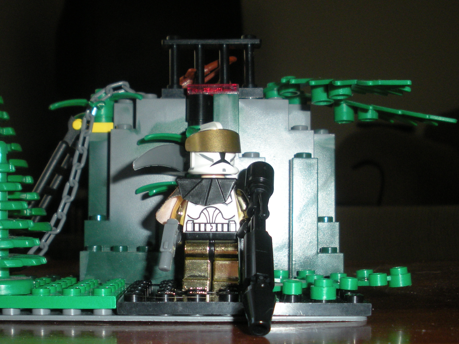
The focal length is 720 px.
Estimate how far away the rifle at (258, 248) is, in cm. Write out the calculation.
Edges: (255, 162), (256, 334)
True size ≈ 4.4 cm
Size in pixels = √((256 - 255)² + (334 - 162)²) = 172 px
Depth = focal length · true size / size in pixels = 720 · 4.4 / 172 = 18.4 cm
